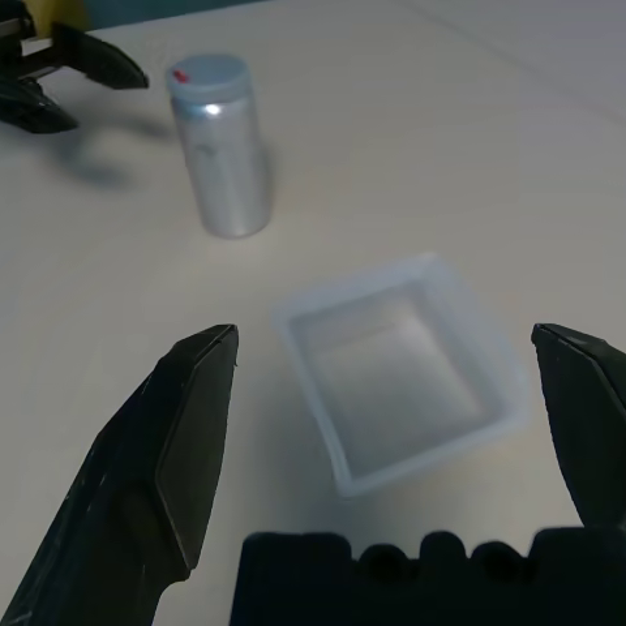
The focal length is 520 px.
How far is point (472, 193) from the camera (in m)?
0.406
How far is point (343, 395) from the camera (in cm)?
28.4
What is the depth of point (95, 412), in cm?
27.7
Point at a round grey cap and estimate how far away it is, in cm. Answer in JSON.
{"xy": [202, 78], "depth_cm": 30.1}
